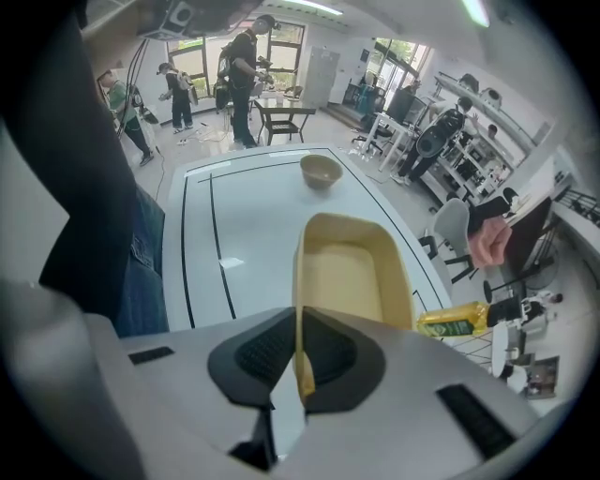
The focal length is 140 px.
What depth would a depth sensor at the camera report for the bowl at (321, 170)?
0.39 m
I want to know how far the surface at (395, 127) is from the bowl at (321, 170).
2.19 m
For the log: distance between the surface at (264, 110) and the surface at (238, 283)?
1.69 m
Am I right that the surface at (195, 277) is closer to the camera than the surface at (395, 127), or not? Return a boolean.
true
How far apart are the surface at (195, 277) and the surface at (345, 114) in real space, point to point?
4.96 m
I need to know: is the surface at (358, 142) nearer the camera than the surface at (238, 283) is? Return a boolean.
false
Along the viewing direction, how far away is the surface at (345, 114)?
3.24 m
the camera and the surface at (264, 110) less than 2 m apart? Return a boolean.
true
